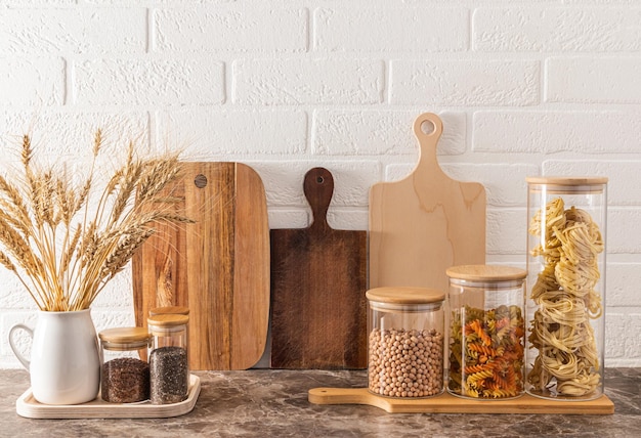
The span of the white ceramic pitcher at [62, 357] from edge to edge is 11.4 cm.
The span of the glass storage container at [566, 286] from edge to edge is 9.3 cm.
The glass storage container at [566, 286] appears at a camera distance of 150.3 cm.
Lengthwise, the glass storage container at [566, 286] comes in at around 27.9 cm.
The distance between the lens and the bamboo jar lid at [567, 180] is 149.9 cm.
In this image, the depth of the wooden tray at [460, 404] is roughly 148.6 cm.
